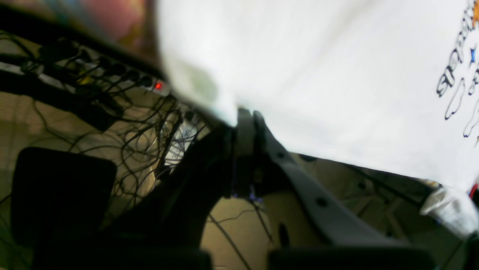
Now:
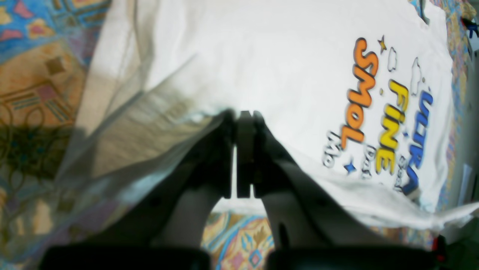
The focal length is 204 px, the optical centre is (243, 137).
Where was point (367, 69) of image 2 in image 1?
out of view
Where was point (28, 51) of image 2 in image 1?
out of view
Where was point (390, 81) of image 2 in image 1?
out of view
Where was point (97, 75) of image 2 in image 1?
out of view
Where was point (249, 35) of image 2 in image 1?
out of view
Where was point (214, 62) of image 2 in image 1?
out of view
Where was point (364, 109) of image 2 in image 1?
out of view
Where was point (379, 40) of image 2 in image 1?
out of view
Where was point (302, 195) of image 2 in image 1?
on the gripper
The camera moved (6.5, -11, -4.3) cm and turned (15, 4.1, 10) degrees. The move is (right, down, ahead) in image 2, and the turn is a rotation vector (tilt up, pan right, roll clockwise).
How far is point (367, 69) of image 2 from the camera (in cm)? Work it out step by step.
Same point in image 1: out of view, so can't triangulate
Depth by eye ≈ 28.4 cm
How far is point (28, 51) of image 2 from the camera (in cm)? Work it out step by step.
Same point in image 1: out of view, so can't triangulate
Depth by eye ≈ 10.4 cm
